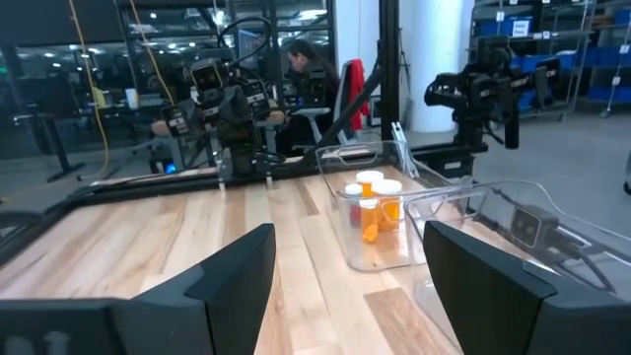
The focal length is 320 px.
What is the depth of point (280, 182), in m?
0.748
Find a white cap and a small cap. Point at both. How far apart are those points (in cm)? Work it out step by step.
White cap: pixel (386, 186), depth ~ 47.9 cm
Small cap: pixel (353, 188), depth ~ 50.3 cm
Offset across the image ~ 4.8 cm
Depth offset = 50.3 - 47.9 = 2.4 cm
Straight-line distance = sqrt(offset across the image**2 + depth offset**2) = sqrt(4.8**2 + 2.4**2) = 5.4 cm
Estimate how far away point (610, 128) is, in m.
3.826
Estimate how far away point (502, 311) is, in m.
0.066
